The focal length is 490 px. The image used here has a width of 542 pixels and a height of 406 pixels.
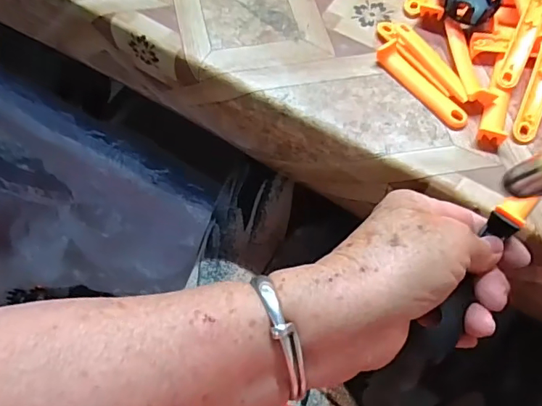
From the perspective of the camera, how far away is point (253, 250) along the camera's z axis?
43.6 cm

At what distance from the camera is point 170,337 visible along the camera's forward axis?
0.199 m

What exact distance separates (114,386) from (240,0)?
0.290 m

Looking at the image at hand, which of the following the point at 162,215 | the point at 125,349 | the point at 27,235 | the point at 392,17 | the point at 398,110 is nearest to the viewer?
the point at 125,349

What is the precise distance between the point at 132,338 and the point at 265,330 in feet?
0.178

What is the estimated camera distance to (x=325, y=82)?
1.099ft

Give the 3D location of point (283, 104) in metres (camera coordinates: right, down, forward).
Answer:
(0.008, -0.067, 0.329)

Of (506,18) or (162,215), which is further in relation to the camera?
(162,215)

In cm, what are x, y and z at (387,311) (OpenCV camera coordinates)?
(5.0, 4.6, 20.9)

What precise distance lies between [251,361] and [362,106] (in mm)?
191

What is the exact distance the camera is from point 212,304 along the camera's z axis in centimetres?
20.7

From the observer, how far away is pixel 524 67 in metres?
0.321

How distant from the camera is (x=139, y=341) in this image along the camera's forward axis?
7.82 inches

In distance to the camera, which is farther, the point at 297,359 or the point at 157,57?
the point at 157,57

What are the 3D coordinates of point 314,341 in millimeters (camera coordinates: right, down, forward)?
(18, 58, 205)

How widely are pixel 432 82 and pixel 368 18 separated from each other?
0.239 feet

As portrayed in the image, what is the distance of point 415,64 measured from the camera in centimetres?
33.2

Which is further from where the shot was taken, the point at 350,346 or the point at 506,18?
the point at 506,18

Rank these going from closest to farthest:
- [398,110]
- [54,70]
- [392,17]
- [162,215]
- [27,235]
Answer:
[398,110], [392,17], [162,215], [27,235], [54,70]

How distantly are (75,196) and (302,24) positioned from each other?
542 mm

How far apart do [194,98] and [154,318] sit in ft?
0.716

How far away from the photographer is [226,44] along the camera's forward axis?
35.4cm

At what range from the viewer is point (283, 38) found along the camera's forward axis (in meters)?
0.354
